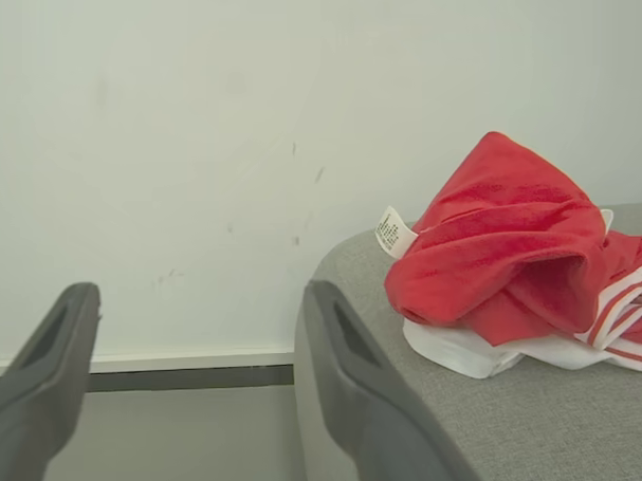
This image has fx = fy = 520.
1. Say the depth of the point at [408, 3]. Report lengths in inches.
23.2 in.
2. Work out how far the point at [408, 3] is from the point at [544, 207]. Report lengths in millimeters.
Close to 374 mm.
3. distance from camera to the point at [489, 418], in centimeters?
Depth: 29.9 cm.
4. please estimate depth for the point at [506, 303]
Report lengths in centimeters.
Its depth is about 30.0 cm.
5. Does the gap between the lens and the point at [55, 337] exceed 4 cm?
yes
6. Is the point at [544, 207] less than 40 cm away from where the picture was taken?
yes
